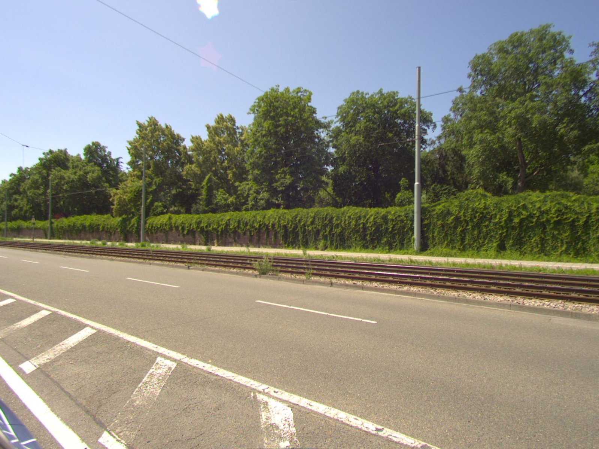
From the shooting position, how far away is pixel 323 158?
115 feet

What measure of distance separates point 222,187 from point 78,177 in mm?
34213

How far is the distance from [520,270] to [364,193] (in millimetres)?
19212

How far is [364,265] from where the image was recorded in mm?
16840

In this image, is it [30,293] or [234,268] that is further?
[234,268]

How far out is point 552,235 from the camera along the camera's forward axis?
17.3m

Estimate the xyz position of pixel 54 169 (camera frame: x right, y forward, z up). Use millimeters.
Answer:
(-46477, 70043, 10056)

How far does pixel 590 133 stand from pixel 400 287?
21.9 meters

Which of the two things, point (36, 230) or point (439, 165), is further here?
point (36, 230)

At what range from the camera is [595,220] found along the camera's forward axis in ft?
53.7

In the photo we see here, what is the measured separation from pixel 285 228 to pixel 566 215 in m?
17.1

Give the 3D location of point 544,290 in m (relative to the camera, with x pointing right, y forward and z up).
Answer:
(6.45, 9.91, -1.69)

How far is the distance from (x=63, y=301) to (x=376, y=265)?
39.4ft

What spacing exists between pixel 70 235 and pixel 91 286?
53.9m

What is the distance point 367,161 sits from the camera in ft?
105

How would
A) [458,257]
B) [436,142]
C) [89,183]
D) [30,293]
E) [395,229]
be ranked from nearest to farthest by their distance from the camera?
[30,293], [458,257], [395,229], [436,142], [89,183]

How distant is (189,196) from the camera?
44.9 meters

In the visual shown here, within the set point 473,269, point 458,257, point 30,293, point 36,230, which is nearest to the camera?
point 30,293

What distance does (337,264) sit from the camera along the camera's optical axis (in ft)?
58.2

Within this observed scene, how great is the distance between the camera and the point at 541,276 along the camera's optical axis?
41.1ft

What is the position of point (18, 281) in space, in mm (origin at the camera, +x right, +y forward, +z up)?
(-8476, 11135, -1678)

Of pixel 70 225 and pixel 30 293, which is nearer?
pixel 30 293

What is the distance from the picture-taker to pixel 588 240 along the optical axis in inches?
652
